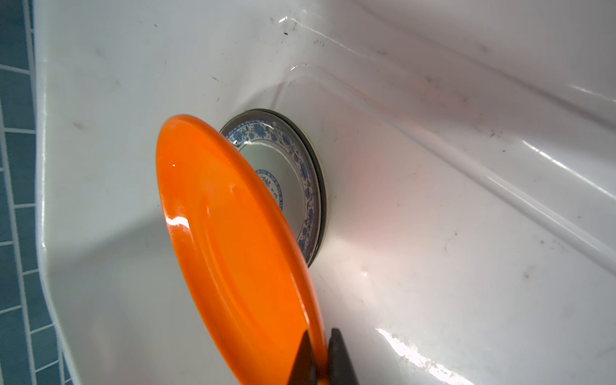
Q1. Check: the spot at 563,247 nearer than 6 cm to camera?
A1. No

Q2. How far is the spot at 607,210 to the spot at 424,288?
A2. The distance is about 10 cm.

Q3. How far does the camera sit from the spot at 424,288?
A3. 16 cm, roughly.

